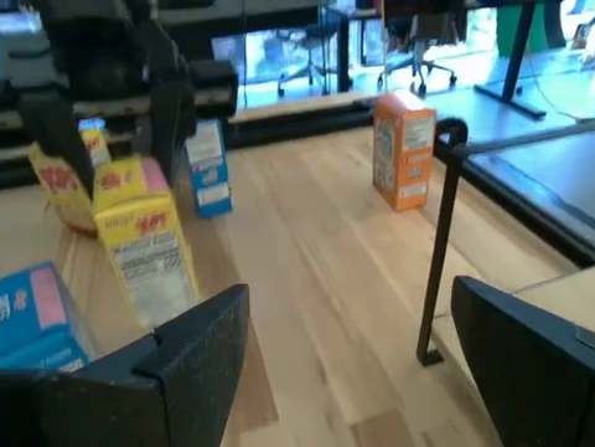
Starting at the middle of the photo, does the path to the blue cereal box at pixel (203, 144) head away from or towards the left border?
towards
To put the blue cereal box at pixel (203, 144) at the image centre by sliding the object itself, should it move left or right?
right
